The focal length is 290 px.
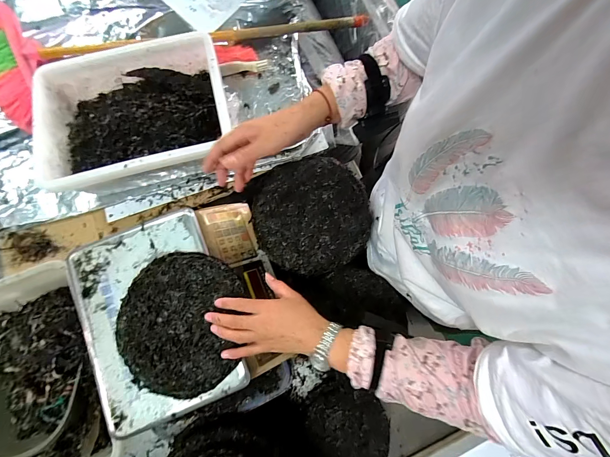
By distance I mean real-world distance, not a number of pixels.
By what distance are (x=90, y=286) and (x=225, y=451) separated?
36.6 centimetres

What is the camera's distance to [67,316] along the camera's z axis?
618mm

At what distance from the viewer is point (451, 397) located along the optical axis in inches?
12.79

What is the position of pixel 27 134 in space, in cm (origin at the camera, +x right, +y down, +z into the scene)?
(-65.1, -22.2, 69.0)

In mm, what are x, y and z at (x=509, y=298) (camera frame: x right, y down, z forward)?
(167, 57, 240)

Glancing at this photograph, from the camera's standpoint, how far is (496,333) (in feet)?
0.91

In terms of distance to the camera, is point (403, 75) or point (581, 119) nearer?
point (581, 119)

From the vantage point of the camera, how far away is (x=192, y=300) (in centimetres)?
47.2

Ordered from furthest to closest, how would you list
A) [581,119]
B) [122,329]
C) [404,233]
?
1. [122,329]
2. [404,233]
3. [581,119]

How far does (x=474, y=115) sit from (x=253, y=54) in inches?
26.52

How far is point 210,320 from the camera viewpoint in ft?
1.46

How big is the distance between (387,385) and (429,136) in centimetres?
29.5

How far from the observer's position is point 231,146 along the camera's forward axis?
1.333 feet

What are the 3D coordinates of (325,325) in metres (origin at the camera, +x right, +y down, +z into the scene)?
(0.030, 0.138, 0.417)

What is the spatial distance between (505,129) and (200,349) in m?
0.47

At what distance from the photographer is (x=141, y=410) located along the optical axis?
0.47m

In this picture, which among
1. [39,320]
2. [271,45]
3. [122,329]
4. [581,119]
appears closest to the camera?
[581,119]

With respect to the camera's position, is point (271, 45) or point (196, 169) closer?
point (196, 169)

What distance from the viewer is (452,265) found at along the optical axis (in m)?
0.28

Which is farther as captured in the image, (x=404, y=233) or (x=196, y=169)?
(x=196, y=169)

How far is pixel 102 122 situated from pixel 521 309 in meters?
0.74

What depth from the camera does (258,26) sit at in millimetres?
758

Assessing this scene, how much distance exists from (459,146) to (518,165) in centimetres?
5.2
